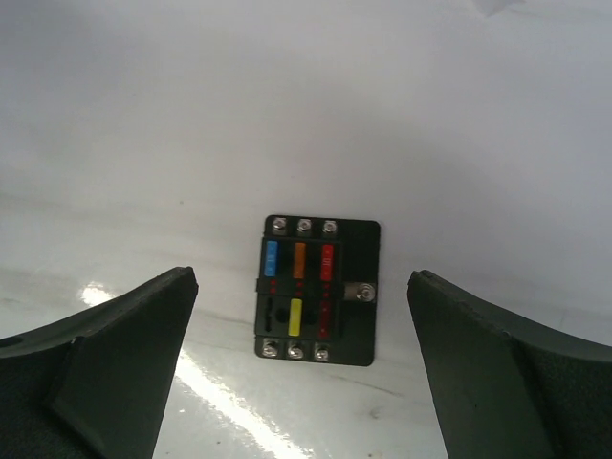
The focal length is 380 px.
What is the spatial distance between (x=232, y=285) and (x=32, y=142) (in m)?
0.168

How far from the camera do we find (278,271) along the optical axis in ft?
0.676

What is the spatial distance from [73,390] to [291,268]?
0.139 meters

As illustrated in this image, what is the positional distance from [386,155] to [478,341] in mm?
158

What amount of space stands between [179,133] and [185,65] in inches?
1.85

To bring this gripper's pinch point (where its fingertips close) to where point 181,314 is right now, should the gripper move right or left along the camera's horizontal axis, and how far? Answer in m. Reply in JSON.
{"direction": "left", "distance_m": 0.040}

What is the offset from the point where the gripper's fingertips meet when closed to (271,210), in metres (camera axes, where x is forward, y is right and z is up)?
(0.084, -0.018, 0.031)

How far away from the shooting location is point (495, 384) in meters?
0.084

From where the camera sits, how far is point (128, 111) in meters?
0.247

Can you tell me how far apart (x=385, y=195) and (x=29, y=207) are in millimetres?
231

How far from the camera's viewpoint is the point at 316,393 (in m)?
0.220

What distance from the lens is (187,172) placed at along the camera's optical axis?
0.239 m

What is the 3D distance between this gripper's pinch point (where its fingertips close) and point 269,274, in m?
0.055

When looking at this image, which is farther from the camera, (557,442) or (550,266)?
(550,266)

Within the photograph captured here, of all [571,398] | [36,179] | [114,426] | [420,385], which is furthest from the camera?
[36,179]

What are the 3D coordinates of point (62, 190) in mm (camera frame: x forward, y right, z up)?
(244, -161, 27)

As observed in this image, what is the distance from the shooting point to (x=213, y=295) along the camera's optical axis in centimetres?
23.0

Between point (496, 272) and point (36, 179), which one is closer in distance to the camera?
point (496, 272)

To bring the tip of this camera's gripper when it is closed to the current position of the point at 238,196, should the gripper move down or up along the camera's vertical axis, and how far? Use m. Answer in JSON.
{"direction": "up", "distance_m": 0.040}

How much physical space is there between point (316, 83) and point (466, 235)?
0.133 metres

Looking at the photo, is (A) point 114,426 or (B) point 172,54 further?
(B) point 172,54

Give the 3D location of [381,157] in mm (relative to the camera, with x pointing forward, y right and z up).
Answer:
(232, 45, 46)

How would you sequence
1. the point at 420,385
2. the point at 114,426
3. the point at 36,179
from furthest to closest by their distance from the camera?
the point at 36,179 > the point at 420,385 > the point at 114,426

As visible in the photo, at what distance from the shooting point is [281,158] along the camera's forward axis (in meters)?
0.236

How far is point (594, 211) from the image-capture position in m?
0.220

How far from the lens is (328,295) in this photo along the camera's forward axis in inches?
8.07

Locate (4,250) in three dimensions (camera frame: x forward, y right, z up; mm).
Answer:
(242, -198, -12)
